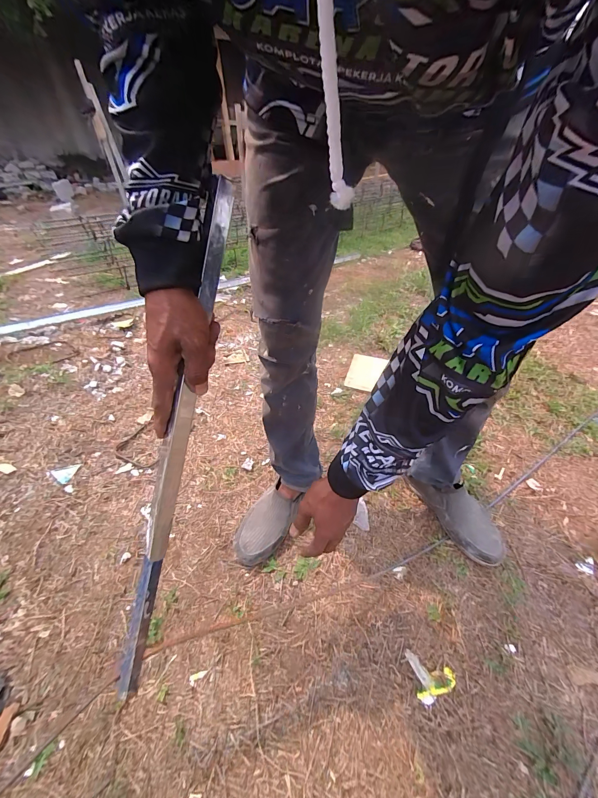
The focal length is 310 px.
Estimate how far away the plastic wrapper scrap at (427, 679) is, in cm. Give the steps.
Edge pixels: (409, 650), (426, 707)
Real size ≈ 9.8 cm
Apparent size = √((426 - 409)² + (707 - 650)²) = 59 px
Distance from the camera = focal length × real size / apparent size = 310 × 9.8 / 59 = 51.5 cm
